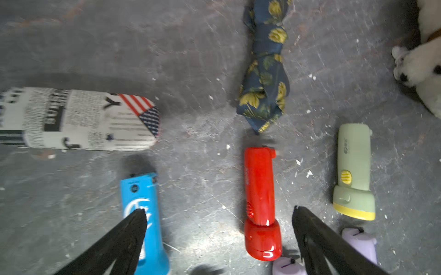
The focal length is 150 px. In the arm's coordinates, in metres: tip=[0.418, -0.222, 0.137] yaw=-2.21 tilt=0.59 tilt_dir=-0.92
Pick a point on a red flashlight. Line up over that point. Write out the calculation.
Red flashlight: pixel (260, 202)
Where the gripper would land: (205, 179)
Error right in the picture: about 0.063 m
Error up in the picture: about -0.021 m
Picture right, in the arm's axes = (cos(yaw), sin(yaw)) = (cos(-2.21), sin(-2.21)) = (-0.597, -0.803)
Picture up, in the arm's axes = (-sin(yaw), cos(yaw)) = (0.803, -0.597)
Move = error right * picture right + error up * picture up = 0.063 * (-0.597, -0.803) + (-0.021) * (0.803, -0.597) = (-0.054, -0.038) m
New position = tip + move = (0.418, -0.222) + (-0.054, -0.038) = (0.364, -0.260) m
Distance to move = sqrt((-0.054)^2 + (-0.038)^2) = 0.066 m
Lined up already (within 0.02 m)? 0.066 >= 0.02, so no
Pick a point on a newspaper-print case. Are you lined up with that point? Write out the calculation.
Newspaper-print case: pixel (83, 119)
Where the gripper would land: (205, 179)
Error right in the picture: about -0.125 m
Error up in the picture: about 0.068 m
Picture right, in the arm's axes = (cos(yaw), sin(yaw)) = (cos(-2.21), sin(-2.21)) = (-0.597, -0.803)
Picture up, in the arm's axes = (-sin(yaw), cos(yaw)) = (0.803, -0.597)
Move = error right * picture right + error up * picture up = -0.125 * (-0.597, -0.803) + 0.068 * (0.803, -0.597) = (0.129, 0.060) m
New position = tip + move = (0.418, -0.222) + (0.129, 0.060) = (0.547, -0.162) m
Distance to move = sqrt(0.129^2 + 0.060^2) = 0.142 m
Lined up (within 0.02 m)? 0.142 >= 0.02, so no
